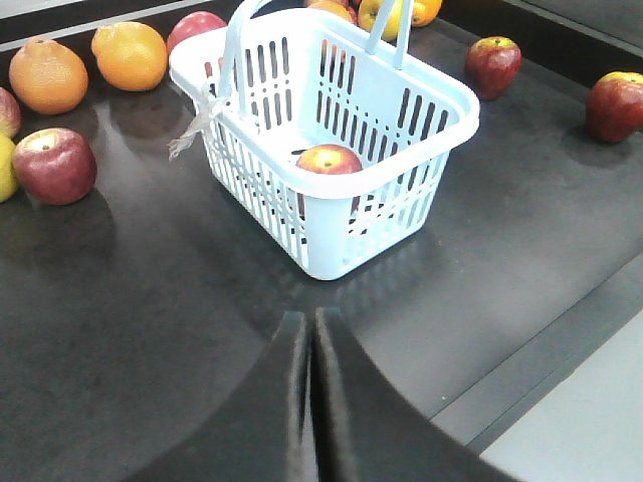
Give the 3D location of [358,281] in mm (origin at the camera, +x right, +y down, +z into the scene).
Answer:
(49, 54, 477)

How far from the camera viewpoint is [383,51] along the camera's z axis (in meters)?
0.491

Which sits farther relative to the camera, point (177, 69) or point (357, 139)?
point (357, 139)

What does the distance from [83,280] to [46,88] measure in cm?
29.6

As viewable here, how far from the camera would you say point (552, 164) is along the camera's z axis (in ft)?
1.979

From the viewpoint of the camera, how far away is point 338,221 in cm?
40.3

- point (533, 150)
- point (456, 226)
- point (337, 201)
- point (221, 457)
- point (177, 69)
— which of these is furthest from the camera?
point (533, 150)

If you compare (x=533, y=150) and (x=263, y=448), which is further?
(x=533, y=150)

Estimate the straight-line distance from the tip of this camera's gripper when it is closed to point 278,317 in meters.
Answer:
0.333

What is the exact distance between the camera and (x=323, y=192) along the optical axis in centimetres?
36.0

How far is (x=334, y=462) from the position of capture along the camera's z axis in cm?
6.7

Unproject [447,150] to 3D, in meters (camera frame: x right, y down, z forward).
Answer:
(0.116, -0.064, 0.408)

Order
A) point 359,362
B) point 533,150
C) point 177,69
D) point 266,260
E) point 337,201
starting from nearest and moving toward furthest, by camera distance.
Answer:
point 359,362
point 337,201
point 177,69
point 266,260
point 533,150

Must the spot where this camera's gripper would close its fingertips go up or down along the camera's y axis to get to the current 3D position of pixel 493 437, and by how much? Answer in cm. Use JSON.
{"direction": "down", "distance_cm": 12.4}

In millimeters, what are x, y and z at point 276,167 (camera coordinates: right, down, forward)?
(-23, -45, 370)

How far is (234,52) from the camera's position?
0.367 meters

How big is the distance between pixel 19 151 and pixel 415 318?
1.425 ft

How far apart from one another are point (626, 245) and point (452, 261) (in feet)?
0.604

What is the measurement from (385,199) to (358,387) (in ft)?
1.216

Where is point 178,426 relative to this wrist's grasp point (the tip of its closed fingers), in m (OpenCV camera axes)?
(-0.099, 0.122, 0.259)

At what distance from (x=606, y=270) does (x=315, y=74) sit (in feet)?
1.219

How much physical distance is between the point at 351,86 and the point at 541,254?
0.886ft

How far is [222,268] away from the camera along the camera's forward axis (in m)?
0.488

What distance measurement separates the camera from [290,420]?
0.234ft

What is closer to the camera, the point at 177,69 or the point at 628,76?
the point at 177,69

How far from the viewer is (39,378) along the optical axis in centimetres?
40.6

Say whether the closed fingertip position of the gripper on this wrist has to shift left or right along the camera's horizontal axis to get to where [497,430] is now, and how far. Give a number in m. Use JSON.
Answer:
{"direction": "right", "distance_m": 0.140}
